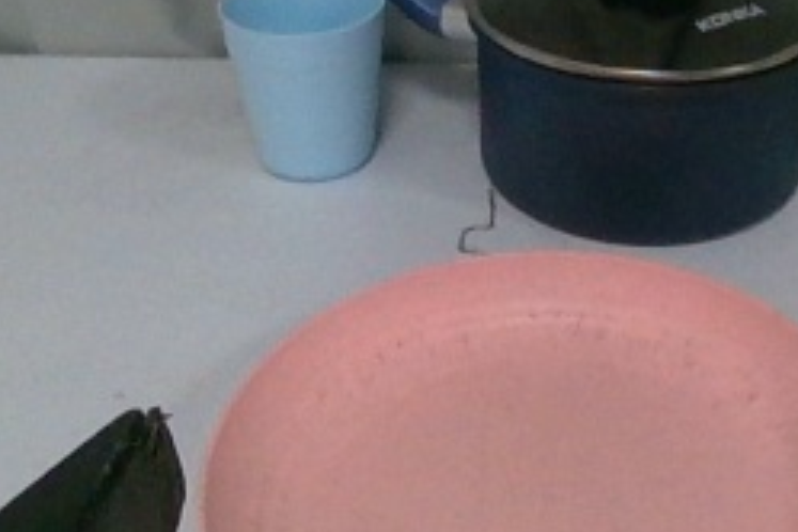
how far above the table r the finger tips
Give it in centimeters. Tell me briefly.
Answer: The fingertips are 26.2 centimeters off the table.
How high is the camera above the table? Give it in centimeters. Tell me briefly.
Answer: The camera is 33.2 centimeters above the table.
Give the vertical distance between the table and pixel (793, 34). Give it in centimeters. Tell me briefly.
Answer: Measured up from the table, pixel (793, 34) is at 9.2 centimeters.
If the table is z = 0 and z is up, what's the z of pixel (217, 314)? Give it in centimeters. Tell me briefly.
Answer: Measured up from the table, pixel (217, 314) is at 0.0 centimeters.
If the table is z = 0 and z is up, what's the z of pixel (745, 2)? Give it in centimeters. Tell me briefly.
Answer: Measured up from the table, pixel (745, 2) is at 9.7 centimeters.
